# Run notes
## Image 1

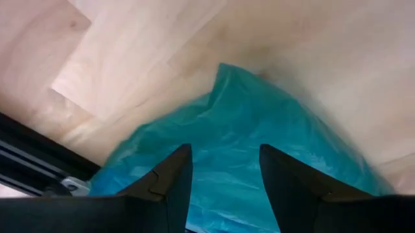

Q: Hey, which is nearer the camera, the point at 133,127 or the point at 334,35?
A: The point at 334,35.
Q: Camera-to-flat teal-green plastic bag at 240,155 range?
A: About 16.5 cm.
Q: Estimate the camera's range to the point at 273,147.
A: About 9.8 cm.
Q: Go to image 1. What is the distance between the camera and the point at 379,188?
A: About 18.8 cm.
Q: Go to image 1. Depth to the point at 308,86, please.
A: About 13.6 cm.
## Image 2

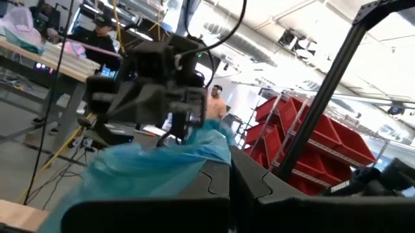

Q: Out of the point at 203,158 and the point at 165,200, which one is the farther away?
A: The point at 203,158.
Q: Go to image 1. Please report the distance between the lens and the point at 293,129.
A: About 14.7 cm.
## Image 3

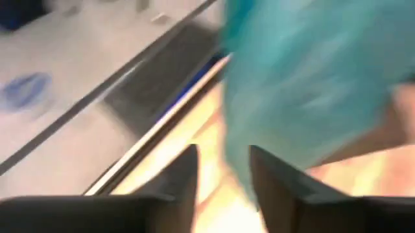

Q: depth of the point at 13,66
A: About 161.0 cm.
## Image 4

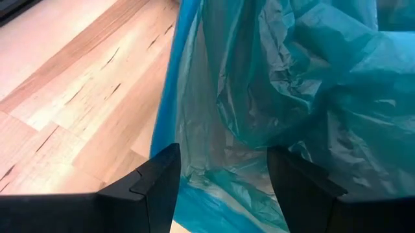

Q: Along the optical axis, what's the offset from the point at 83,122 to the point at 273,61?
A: About -15.0 cm.
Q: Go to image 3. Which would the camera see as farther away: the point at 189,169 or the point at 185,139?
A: The point at 185,139.
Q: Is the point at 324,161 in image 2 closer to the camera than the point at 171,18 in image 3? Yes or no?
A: No.
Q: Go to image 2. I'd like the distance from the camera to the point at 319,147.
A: About 200.0 cm.
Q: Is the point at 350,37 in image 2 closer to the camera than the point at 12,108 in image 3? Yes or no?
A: Yes.
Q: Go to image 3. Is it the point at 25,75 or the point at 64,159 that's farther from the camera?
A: The point at 25,75.
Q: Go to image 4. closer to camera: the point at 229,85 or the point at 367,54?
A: The point at 367,54.
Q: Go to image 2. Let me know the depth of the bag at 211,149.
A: About 9.3 cm.
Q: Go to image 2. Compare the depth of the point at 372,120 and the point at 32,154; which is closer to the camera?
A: The point at 32,154.
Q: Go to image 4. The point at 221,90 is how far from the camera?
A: About 10.6 cm.
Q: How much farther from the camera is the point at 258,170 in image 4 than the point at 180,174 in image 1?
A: 3.1 cm.
